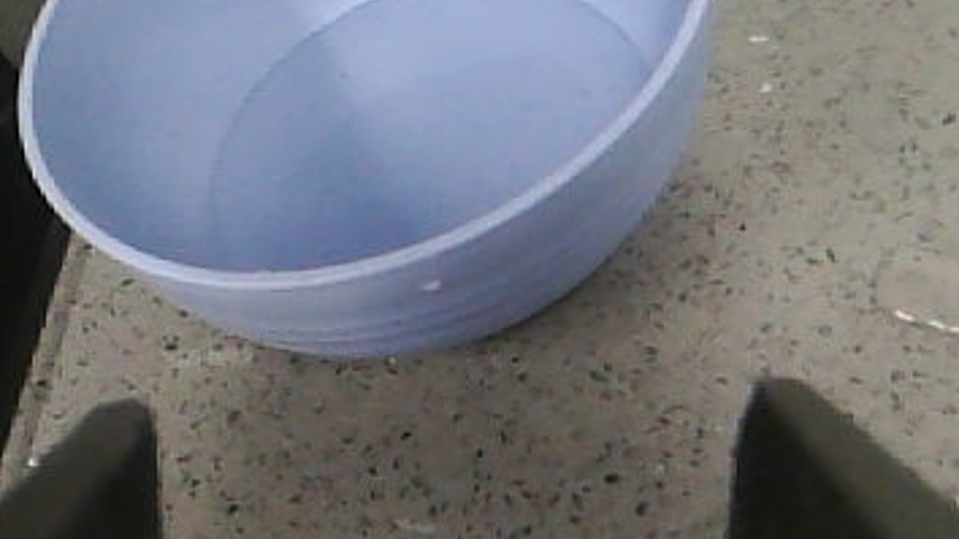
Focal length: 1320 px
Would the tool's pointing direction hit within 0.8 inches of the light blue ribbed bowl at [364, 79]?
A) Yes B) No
B)
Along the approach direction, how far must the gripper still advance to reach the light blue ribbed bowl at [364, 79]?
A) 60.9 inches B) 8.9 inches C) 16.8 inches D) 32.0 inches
B)
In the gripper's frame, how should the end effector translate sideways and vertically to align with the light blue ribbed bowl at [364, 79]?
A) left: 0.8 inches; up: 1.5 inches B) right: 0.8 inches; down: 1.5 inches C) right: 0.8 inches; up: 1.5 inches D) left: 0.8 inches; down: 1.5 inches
D)
